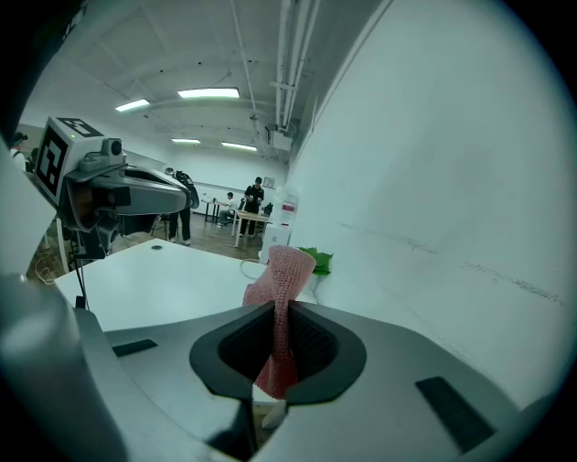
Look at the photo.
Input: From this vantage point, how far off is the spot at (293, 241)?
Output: About 130.5 centimeters.
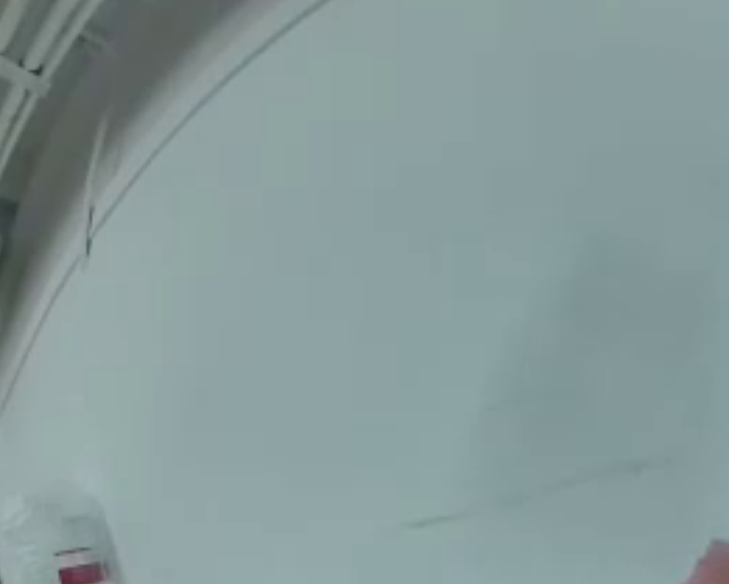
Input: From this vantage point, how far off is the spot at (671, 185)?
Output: About 40.4 centimeters.
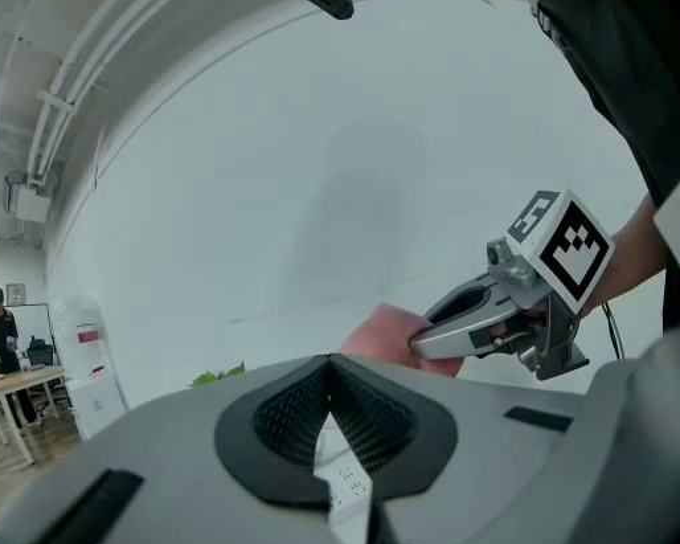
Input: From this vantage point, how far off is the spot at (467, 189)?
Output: About 39.4 centimeters.
